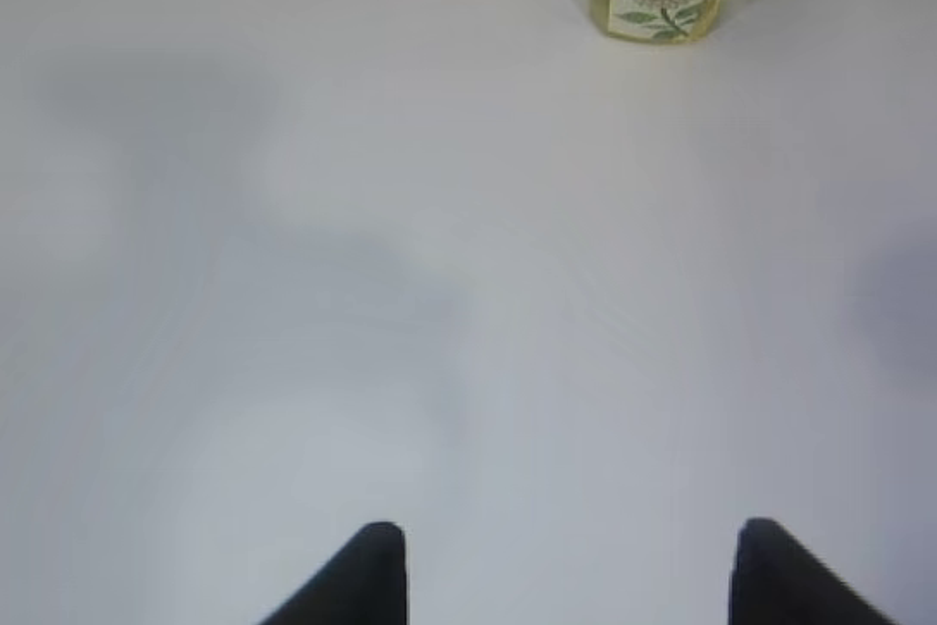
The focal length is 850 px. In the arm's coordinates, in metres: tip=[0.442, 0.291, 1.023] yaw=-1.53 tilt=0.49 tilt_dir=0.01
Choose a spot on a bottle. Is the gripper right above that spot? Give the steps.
Bottle: at (645, 6)
Spot straight below the gripper: (550, 497)
Gap right in the image ≈ 0.039 m
Gap up in the image ≈ 0.211 m
Image right, in the arm's axes = (cos(yaw), sin(yaw)) = (cos(-1.53), sin(-1.53)) = (0.041, -0.999)
Image up, in the arm's axes = (-sin(yaw), cos(yaw)) = (0.999, 0.041)
Move = gap right × image right + gap up × image up = 0.039 × (0.041, -0.999) + 0.211 × (0.999, 0.041) = (0.212, -0.030) m
New position = tip + move = (0.442, 0.291) + (0.212, -0.030) = (0.654, 0.261) m
Distance to move = √(0.212² + (-0.030)²) = 0.214 m
Lined up (within 0.02 m)? 0.214 ≥ 0.02, so no
